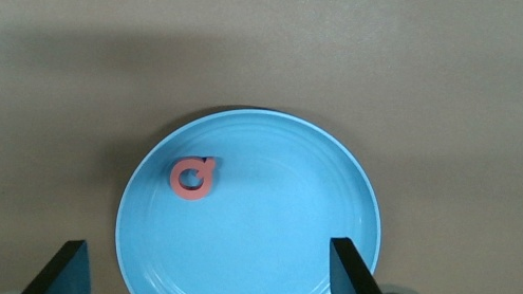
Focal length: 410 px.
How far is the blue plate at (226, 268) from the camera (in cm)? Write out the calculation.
Actual size ≈ 19.4 cm
Edge pixels: (116, 227), (379, 227)
Size in pixels = 379 - 116 = 263 px
Distance = focal length * actual size / size in pixels = 410 * 19.4 / 263 = 30.2 cm
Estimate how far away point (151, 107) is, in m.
0.312
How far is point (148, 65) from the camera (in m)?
0.307
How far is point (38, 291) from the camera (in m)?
0.115
